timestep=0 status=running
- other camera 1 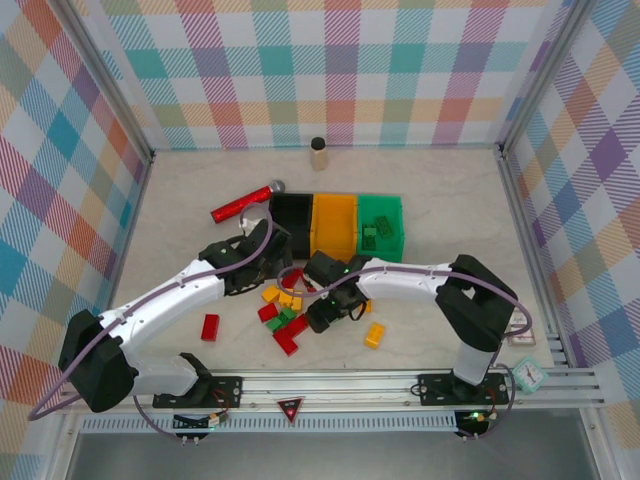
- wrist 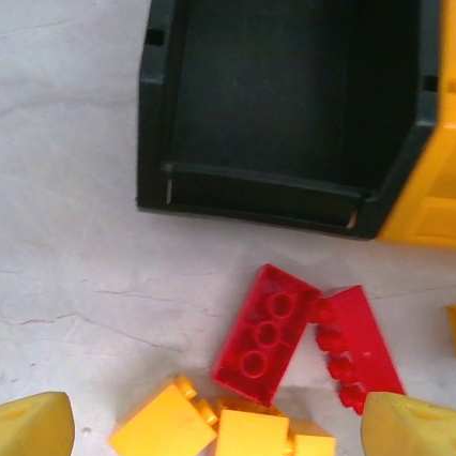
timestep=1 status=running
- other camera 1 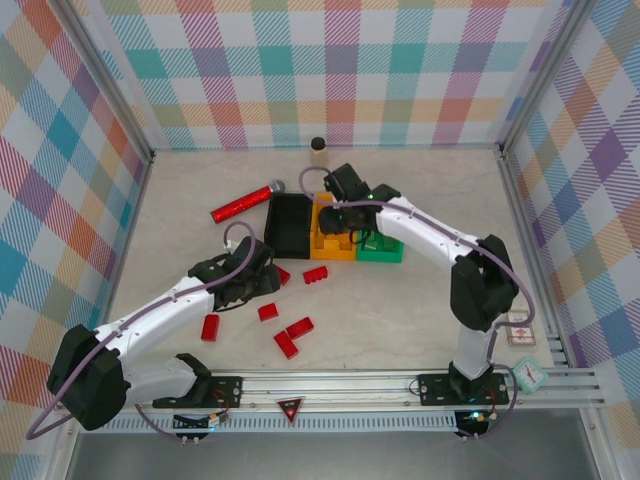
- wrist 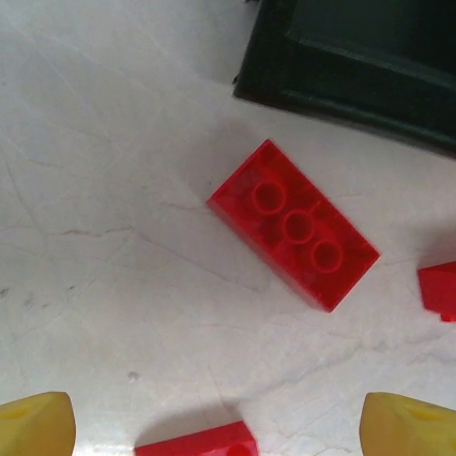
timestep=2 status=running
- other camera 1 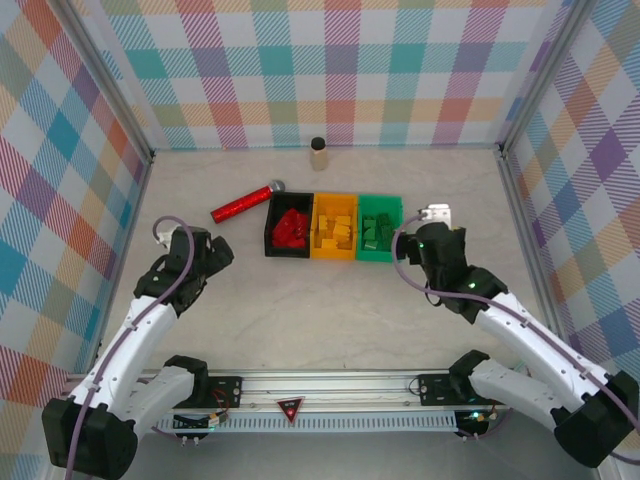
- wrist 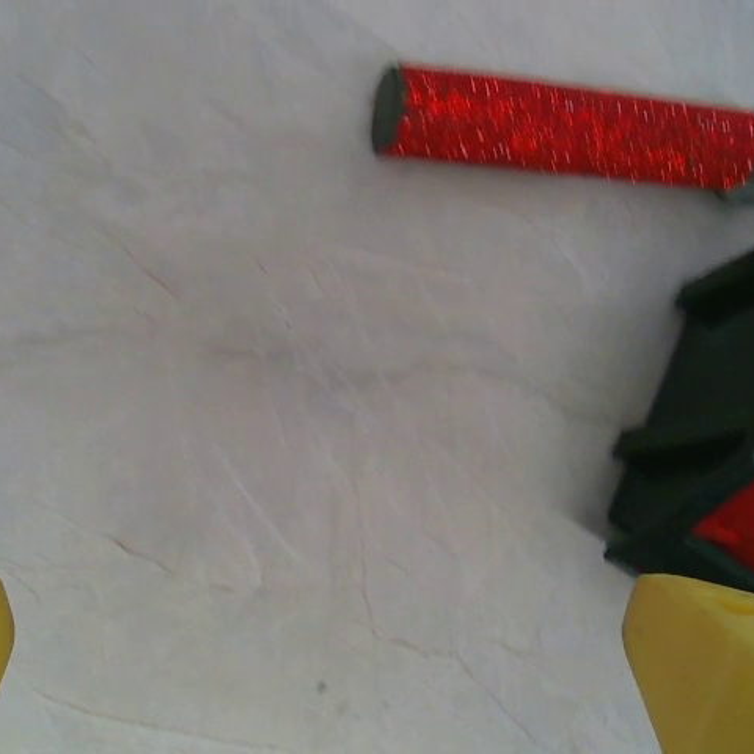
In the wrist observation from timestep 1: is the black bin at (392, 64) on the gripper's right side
Yes
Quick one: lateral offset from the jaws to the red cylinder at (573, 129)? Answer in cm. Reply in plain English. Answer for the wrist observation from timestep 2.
11.5 centimeters to the right to line up with the red cylinder at (573, 129).
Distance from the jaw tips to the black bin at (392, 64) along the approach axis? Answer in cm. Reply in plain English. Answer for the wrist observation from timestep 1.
About 8.9 centimeters.
